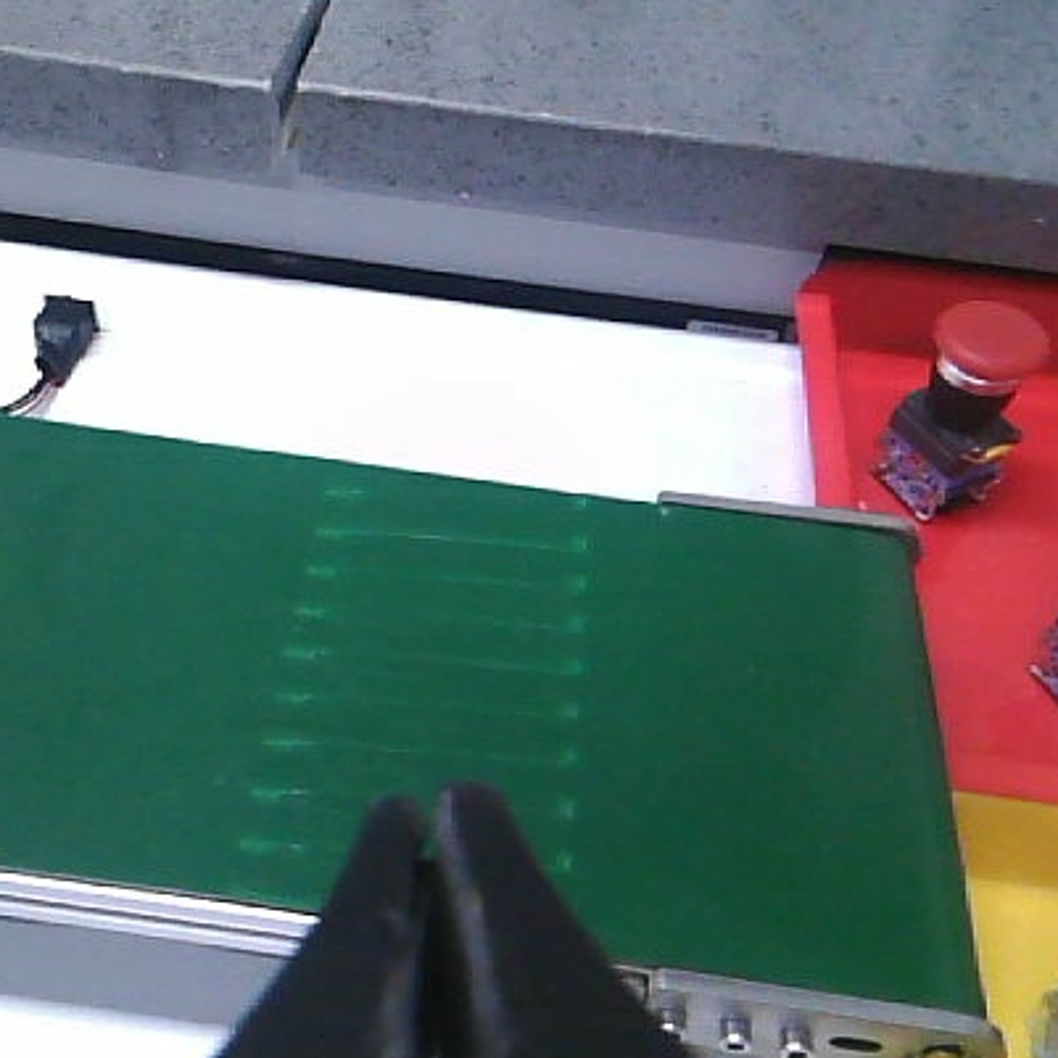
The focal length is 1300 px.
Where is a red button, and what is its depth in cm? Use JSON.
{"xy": [990, 339], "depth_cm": 44.2}
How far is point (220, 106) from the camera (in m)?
0.503
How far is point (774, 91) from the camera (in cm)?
51.1
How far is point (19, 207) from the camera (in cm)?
57.1
